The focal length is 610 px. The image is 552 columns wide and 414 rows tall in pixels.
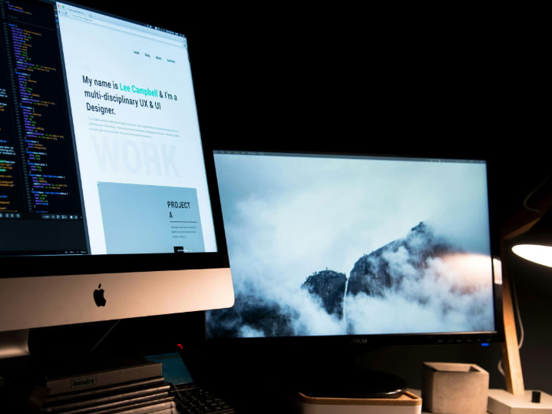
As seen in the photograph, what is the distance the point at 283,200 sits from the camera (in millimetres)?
1257

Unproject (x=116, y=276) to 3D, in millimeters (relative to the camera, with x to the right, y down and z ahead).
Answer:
(-223, 96, 850)

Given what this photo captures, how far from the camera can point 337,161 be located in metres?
1.30

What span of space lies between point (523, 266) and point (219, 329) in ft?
2.92

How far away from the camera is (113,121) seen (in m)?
0.90

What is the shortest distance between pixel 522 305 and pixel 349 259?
611 millimetres

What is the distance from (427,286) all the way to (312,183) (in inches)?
13.3

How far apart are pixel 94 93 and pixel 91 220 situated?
19cm

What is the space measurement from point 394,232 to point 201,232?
0.50 metres

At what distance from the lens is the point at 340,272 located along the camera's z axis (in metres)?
1.28

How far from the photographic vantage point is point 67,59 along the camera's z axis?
2.86 feet

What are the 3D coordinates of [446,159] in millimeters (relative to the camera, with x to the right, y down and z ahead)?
(380, -107, 1378)

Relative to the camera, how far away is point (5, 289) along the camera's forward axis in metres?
0.73

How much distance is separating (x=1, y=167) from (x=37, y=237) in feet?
0.33

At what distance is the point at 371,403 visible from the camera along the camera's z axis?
106 centimetres

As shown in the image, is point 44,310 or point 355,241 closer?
point 44,310

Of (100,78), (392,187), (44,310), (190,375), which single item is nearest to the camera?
(44,310)

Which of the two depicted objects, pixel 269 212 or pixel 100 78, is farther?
pixel 269 212

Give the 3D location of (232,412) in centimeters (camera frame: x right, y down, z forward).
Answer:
(-7, 34, 102)

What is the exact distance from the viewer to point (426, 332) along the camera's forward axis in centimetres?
132

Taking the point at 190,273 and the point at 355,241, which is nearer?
the point at 190,273

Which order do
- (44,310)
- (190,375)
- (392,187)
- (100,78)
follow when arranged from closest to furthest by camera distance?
(44,310) → (100,78) → (190,375) → (392,187)

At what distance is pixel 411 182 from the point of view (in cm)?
135
